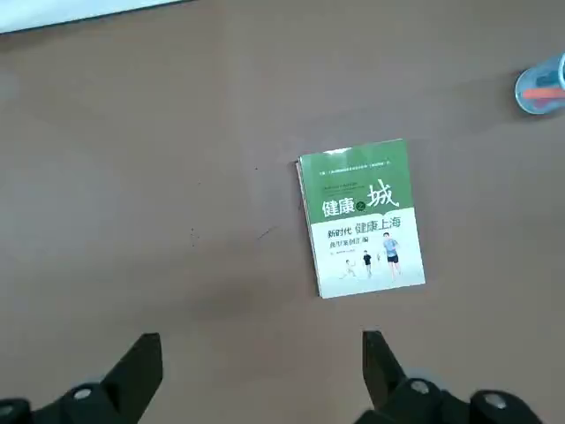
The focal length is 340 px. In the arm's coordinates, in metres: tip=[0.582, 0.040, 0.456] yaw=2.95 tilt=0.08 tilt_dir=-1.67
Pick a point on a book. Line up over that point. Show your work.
Book: at (356, 189)
Where the gripper would land: (281, 234)
Gap right in the image ≈ 0.123 m
Gap up in the image ≈ 0.077 m
Image right, in the arm's axes = (cos(yaw), sin(yaw)) = (cos(2.95), sin(2.95)) = (-0.982, 0.190)
Image up, in the arm's axes = (-sin(yaw), cos(yaw)) = (-0.190, -0.982)
Move = gap right × image right + gap up × image up = 0.123 × (-0.982, 0.190) + 0.077 × (-0.190, -0.982) = (-0.135, -0.052) m
Goal = tip + move = (0.582, 0.040) + (-0.135, -0.052) = (0.447, -0.012) m
Length of the move = √((-0.135)² + (-0.052)²) = 0.145 m
Lined up before the move (within 0.02 m)? 0.145 ≥ 0.02, so no
